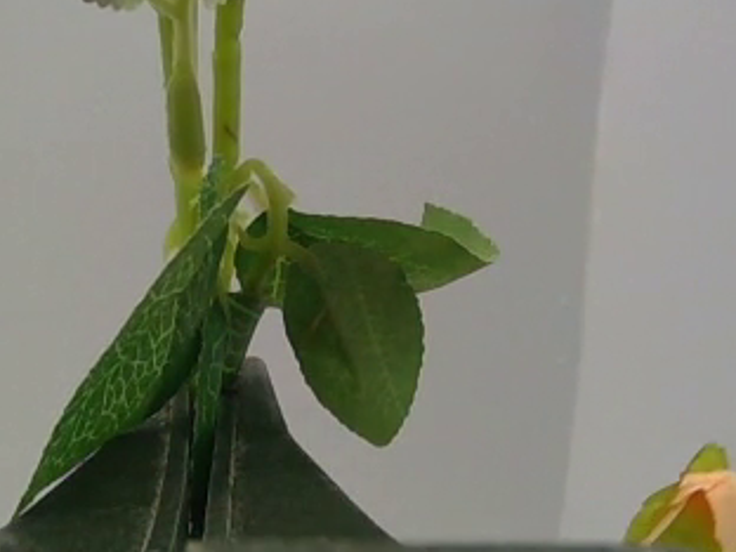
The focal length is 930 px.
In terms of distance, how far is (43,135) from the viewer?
19.15 inches

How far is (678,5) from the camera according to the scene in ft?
1.840

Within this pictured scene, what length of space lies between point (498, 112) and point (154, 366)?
51.3 cm

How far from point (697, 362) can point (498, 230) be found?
142 mm

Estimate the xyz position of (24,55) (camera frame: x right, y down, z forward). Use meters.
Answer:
(-0.183, -0.118, 0.474)

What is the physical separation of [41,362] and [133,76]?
170 mm

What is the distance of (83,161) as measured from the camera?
0.498 meters

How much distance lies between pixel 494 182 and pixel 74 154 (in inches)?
10.45

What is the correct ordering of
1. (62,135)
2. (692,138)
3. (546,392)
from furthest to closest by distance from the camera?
1. (546,392)
2. (692,138)
3. (62,135)

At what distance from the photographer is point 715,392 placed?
1.821 feet

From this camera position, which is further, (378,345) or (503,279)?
(503,279)

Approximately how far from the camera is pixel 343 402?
131mm

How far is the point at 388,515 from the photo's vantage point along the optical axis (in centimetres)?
63.8

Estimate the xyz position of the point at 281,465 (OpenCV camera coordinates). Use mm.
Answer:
(-9, 20, 98)

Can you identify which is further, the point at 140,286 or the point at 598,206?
the point at 598,206

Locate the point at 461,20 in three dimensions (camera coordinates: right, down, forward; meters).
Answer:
(0.055, -0.156, 0.572)

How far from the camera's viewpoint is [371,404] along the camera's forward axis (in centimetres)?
13.1

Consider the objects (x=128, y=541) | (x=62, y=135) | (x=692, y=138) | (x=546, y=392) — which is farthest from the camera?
(x=546, y=392)

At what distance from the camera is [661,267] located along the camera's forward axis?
58.8 cm

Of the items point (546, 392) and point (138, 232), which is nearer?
point (138, 232)

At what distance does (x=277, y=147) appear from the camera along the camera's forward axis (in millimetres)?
542

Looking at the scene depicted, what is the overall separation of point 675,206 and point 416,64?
0.176 m

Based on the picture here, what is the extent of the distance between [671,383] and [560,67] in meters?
0.207
